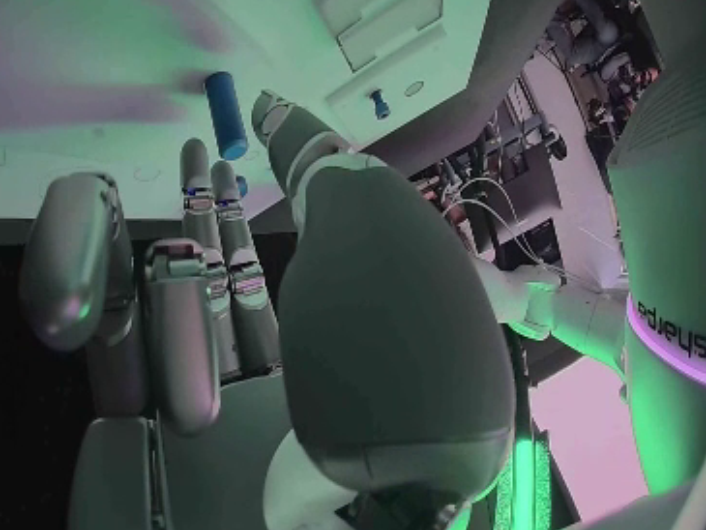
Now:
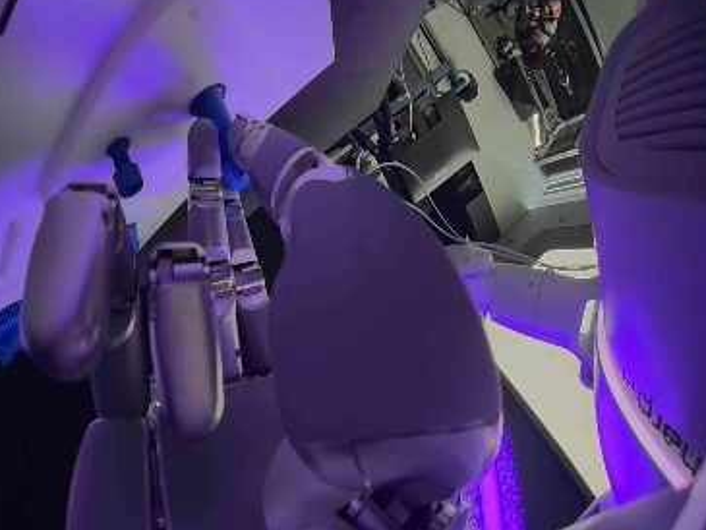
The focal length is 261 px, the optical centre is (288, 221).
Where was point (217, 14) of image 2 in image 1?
[439, 50]
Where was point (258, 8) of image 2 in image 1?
[448, 51]
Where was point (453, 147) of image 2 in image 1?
[536, 200]
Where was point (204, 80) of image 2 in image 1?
[418, 78]
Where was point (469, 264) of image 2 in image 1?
[538, 279]
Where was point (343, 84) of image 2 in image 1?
[462, 108]
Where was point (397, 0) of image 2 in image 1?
[507, 58]
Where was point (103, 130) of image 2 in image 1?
[379, 82]
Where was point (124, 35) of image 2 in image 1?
[410, 45]
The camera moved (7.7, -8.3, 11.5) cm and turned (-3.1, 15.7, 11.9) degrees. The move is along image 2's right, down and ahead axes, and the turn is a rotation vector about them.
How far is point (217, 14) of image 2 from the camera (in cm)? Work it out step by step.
Match in image 1: (439, 50)
Lens distortion: too large to triangulate
Estimated depth ~ 8.8 cm
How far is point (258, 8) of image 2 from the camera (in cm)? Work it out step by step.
Match in image 1: (448, 51)
Lens distortion: too large to triangulate
Estimated depth ~ 10.5 cm
